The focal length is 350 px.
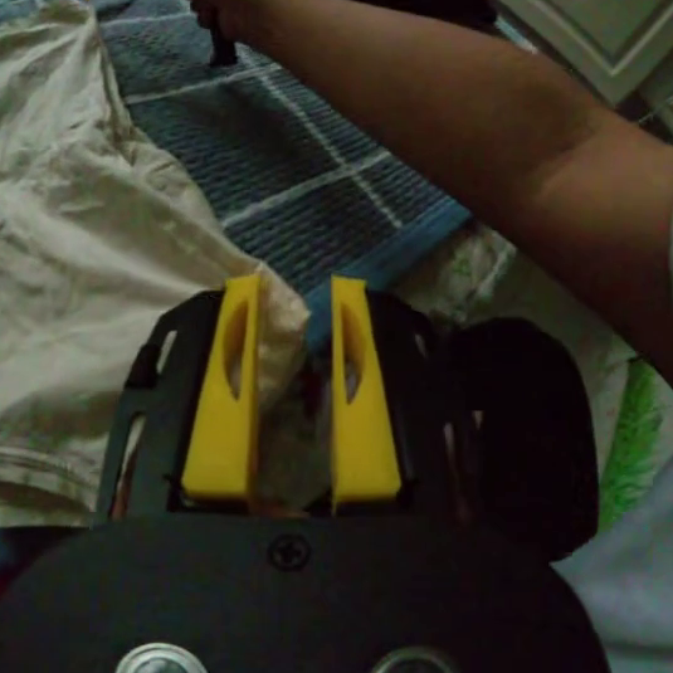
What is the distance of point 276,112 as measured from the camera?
1.260ft

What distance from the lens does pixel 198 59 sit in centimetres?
36.2

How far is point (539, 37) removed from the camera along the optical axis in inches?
33.31

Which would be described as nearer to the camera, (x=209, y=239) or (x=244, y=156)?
(x=209, y=239)

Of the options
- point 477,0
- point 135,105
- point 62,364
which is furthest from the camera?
point 477,0

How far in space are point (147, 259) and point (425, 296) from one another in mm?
290

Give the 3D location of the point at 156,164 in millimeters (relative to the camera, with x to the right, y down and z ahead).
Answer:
(-164, -155, 271)

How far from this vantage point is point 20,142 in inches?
8.65

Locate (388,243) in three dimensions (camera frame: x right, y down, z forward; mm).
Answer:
(58, -100, 377)

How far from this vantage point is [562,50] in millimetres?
836

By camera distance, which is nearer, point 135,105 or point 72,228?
point 72,228

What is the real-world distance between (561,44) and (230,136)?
1.295m

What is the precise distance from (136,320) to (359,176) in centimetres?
29.9

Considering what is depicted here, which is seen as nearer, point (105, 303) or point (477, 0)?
point (105, 303)

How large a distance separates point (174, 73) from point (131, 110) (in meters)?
0.096

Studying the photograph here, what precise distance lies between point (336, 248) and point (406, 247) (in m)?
0.087

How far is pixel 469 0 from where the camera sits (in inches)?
19.31

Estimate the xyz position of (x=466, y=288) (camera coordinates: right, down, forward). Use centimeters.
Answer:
(16.5, -5.7, 43.2)

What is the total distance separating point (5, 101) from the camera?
0.218 m

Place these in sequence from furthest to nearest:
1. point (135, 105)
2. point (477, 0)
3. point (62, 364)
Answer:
point (477, 0) > point (135, 105) > point (62, 364)

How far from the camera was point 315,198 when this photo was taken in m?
0.362

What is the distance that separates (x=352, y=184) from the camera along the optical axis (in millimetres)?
389

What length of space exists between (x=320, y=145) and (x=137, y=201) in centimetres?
24.3
